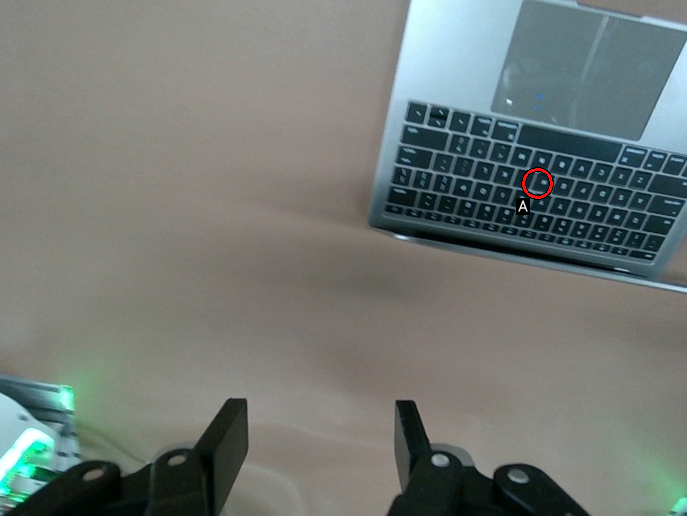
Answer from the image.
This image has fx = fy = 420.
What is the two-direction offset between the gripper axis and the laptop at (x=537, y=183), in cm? 18.4 cm to the right; 11.5 cm up
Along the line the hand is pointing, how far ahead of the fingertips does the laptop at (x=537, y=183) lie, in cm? 22.5 cm
